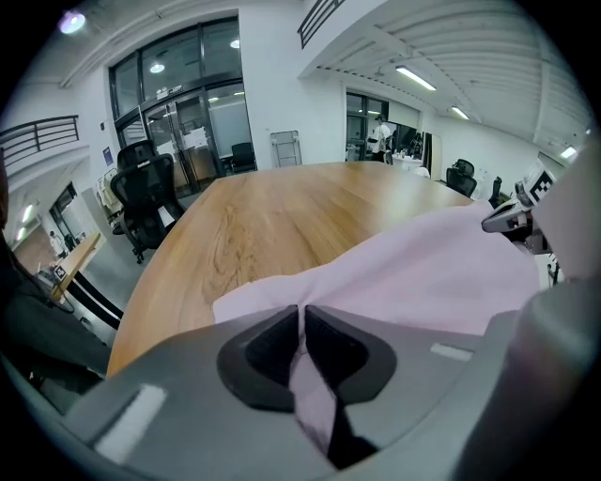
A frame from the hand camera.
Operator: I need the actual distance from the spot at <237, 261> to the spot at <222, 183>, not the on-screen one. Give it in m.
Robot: 0.53 m
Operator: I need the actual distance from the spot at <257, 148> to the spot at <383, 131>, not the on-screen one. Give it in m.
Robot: 2.84 m
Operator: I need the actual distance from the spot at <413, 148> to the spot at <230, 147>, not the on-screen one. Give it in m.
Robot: 5.70 m
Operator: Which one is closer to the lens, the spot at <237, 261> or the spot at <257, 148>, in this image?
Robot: the spot at <237, 261>
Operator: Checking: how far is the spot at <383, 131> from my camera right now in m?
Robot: 2.37 m
